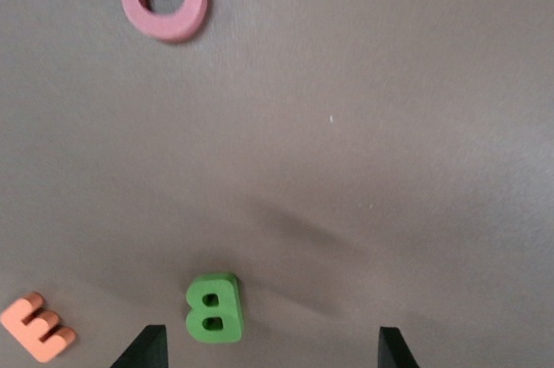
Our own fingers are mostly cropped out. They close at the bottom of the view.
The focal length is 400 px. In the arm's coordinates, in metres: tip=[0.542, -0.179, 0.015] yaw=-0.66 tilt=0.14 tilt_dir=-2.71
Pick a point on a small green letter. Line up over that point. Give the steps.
Small green letter: at (215, 321)
Going straight down, the gripper lands at: (278, 324)
Error right in the picture ≈ -0.029 m
Error up in the picture ≈ 0.003 m
Picture right, in the arm's axes = (cos(yaw), sin(yaw)) = (cos(-0.66), sin(-0.66)) = (0.790, -0.613)
Picture up, in the arm's axes = (-sin(yaw), cos(yaw)) = (0.613, 0.790)
Move = error right × picture right + error up × picture up = -0.029 × (0.790, -0.613) + 0.003 × (0.613, 0.790) = (-0.021, 0.020) m
New position = tip + move = (0.542, -0.179) + (-0.021, 0.020) = (0.521, -0.159) m
Distance to move = √((-0.021)² + 0.020²) = 0.029 m
Already lined up (within 0.02 m)? 0.029 ≥ 0.02, so no
